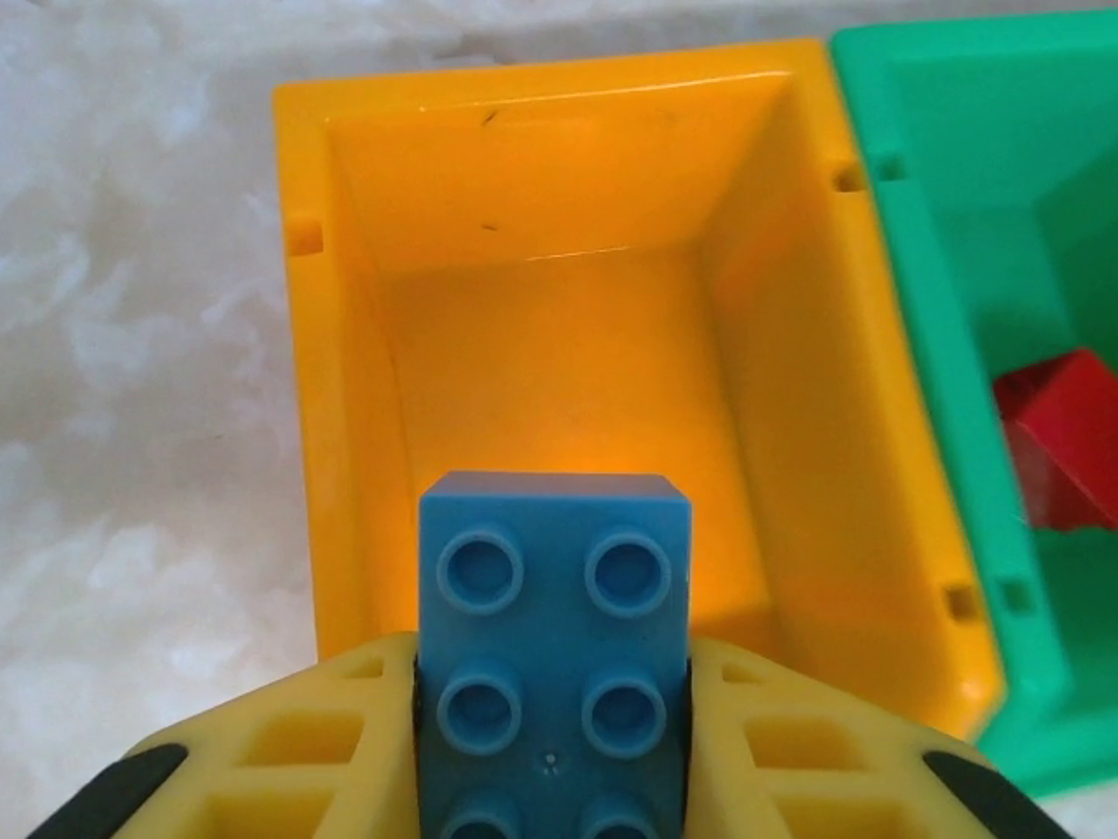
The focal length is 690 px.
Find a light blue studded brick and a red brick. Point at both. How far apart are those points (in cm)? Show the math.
Light blue studded brick: at (556, 612), depth ≈ 7.7 cm
Red brick: at (1066, 439), depth ≈ 18.1 cm
Offset across the image ≈ 13.9 cm
Depth offset = 18.1 - 7.7 = 10.4 cm
Distance = √(offset across the image² + depth offset²) = √(13.9² + 10.4²) = 17.4 cm
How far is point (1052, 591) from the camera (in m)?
0.208
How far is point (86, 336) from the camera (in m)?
0.203
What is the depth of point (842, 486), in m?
0.154
